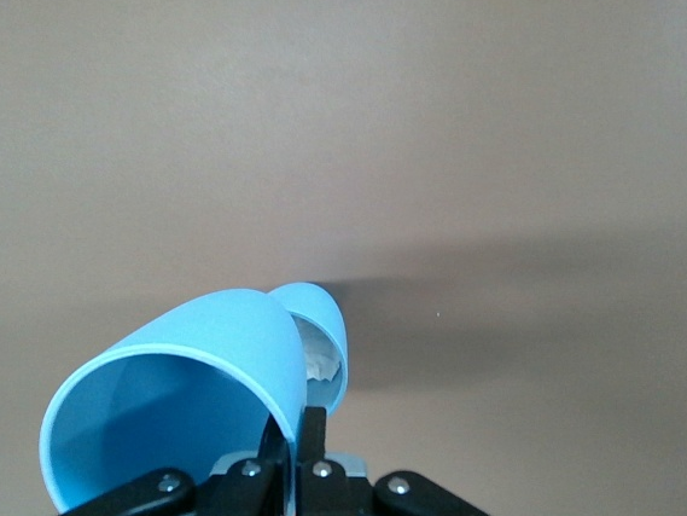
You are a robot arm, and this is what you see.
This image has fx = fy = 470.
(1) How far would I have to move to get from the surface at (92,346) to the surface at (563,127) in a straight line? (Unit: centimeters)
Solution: Somewhere around 40.1 cm.
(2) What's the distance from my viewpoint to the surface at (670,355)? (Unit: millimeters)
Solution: Estimated at 355 mm.
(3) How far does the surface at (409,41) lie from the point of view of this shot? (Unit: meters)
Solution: I'd estimate 0.321 m.
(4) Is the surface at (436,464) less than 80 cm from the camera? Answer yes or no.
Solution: Yes
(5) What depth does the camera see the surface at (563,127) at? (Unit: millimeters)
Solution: 326 mm.
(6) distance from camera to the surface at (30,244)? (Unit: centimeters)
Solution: The depth is 36.6 cm.
